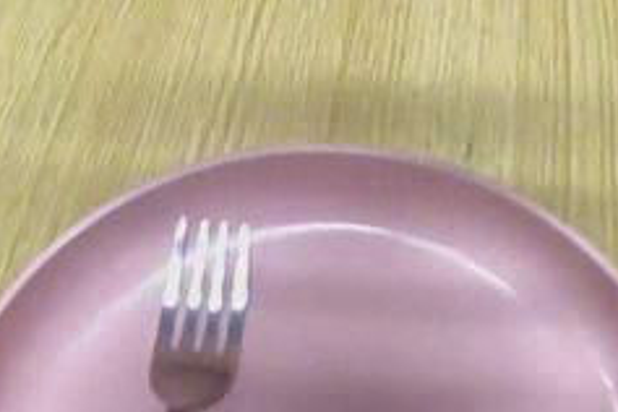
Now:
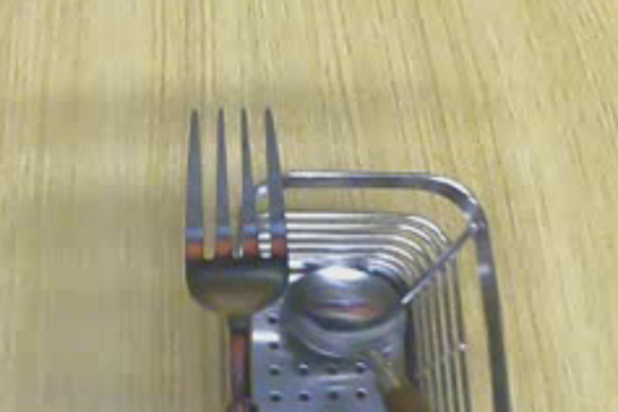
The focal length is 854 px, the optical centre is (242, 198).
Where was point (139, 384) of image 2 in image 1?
out of view
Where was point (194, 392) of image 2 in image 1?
out of view
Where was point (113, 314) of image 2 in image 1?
out of view
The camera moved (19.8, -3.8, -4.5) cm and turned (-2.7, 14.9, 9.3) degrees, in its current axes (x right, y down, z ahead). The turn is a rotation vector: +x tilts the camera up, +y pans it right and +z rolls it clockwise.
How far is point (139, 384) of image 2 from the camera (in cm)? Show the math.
Same point in image 1: out of view, so can't triangulate
Depth by eye ≈ 30.9 cm
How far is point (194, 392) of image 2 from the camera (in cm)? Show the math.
Same point in image 1: out of view, so can't triangulate
Depth by eye ≈ 30.7 cm
